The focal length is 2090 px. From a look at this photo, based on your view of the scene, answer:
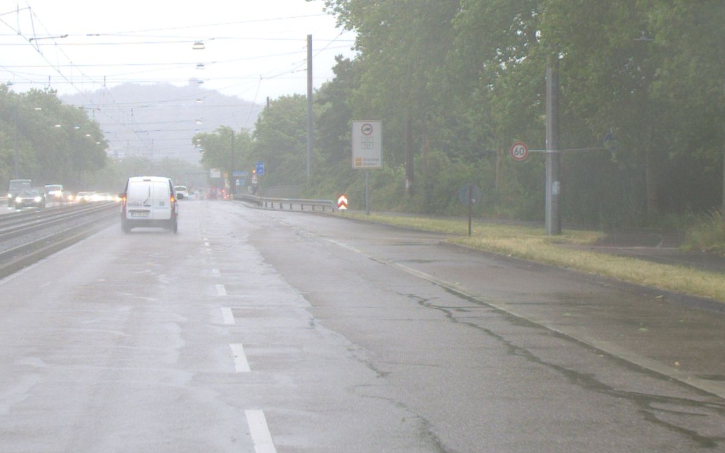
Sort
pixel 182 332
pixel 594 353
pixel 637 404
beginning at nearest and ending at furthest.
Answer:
pixel 637 404, pixel 594 353, pixel 182 332

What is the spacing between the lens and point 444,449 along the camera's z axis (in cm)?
1229

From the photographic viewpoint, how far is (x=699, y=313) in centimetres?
2514

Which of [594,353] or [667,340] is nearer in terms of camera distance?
[594,353]

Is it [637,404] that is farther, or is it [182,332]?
[182,332]

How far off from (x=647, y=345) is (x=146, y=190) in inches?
1780

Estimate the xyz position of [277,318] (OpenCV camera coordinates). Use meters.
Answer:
(-0.99, 1.06, 24.19)

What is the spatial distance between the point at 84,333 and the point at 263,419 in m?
7.94

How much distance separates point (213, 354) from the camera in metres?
19.1

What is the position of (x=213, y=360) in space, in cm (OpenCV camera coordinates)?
(-132, 117, 1844)

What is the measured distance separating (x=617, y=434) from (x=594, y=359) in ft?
18.9

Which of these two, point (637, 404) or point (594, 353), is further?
point (594, 353)

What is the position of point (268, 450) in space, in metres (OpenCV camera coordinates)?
(-0.54, 1.27, 11.96)

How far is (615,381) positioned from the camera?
1683cm

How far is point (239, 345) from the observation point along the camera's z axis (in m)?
20.1

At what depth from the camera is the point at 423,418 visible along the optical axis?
13.8 metres

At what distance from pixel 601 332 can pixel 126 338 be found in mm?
5137

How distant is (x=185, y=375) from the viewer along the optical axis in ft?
55.1

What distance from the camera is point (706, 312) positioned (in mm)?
25418

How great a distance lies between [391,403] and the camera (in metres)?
14.6

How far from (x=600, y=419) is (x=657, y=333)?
339 inches

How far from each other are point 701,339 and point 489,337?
7.03ft

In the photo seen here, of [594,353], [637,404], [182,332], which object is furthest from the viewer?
[182,332]
